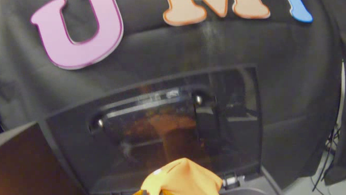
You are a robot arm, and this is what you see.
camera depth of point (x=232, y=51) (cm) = 41.3
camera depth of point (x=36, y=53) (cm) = 39.0
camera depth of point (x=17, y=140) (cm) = 17.4
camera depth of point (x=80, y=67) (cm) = 41.3
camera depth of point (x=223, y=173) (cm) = 25.1
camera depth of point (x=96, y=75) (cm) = 42.0
